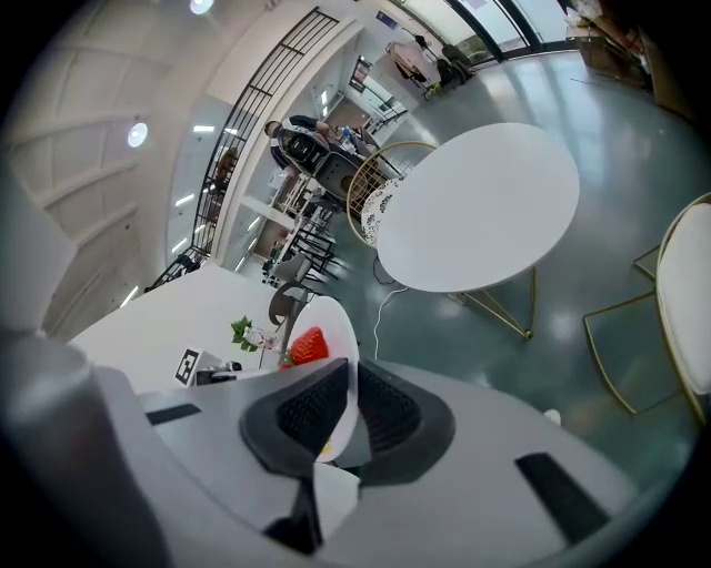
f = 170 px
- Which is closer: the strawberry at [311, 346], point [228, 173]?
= strawberry at [311, 346]
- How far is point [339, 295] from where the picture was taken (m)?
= 2.017
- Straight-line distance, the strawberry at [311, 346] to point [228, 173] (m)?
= 5.662
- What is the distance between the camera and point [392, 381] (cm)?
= 7.7
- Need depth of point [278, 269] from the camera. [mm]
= 1988
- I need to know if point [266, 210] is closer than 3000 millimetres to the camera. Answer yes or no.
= no
